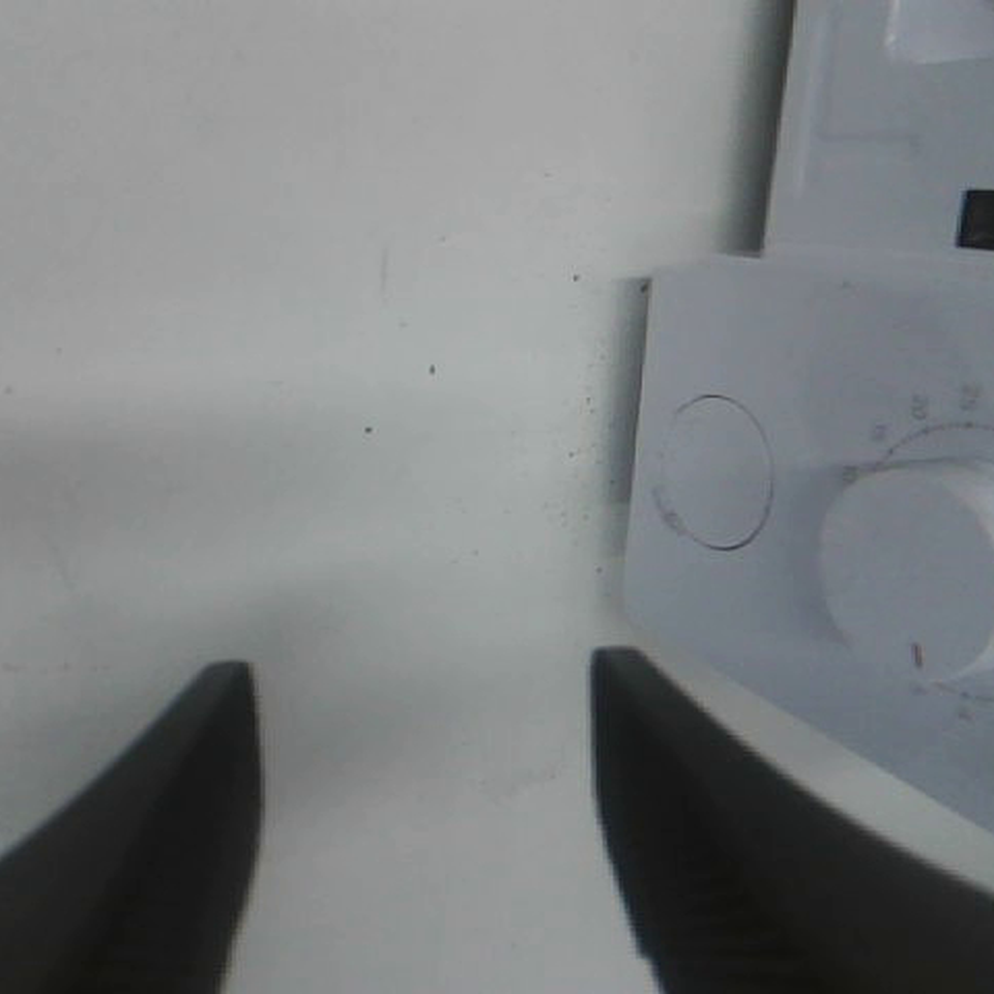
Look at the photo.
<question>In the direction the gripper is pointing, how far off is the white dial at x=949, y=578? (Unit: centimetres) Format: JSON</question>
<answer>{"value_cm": 5.3}</answer>
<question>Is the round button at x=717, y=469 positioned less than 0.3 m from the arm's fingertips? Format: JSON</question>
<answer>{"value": true}</answer>
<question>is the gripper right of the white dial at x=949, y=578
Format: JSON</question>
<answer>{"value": false}</answer>
